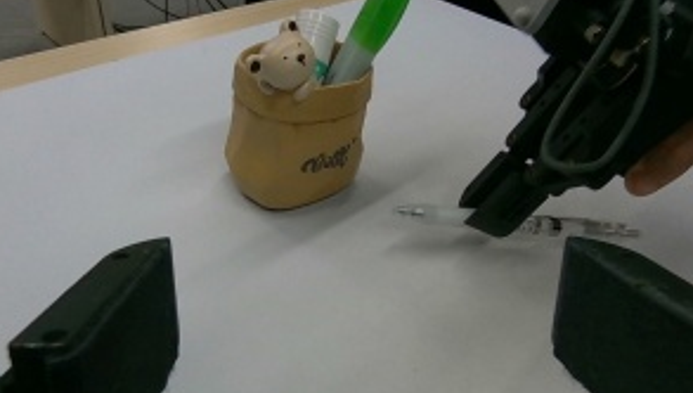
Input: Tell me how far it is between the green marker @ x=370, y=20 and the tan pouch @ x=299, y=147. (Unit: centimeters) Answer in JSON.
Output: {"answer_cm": 7.9}
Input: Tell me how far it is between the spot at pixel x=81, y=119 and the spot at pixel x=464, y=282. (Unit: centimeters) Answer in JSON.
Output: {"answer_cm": 28.1}
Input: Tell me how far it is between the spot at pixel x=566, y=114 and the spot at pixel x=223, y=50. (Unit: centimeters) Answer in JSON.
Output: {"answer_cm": 32.8}
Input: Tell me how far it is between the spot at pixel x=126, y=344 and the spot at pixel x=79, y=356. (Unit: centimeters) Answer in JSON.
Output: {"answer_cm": 1.2}
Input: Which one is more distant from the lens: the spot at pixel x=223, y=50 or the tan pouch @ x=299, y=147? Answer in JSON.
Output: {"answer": "spot at pixel x=223, y=50"}
